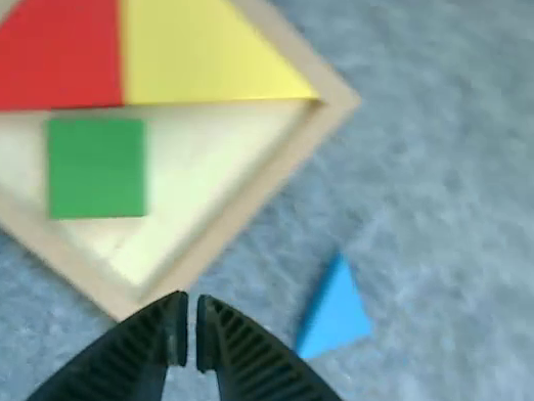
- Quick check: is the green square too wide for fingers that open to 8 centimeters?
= no
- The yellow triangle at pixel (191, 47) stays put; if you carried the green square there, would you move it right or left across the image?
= right
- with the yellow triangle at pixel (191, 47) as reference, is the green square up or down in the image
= down
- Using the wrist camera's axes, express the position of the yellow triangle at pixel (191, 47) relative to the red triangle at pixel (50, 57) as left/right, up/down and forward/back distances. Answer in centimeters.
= right by 4.8, up by 0.5, forward by 0.3
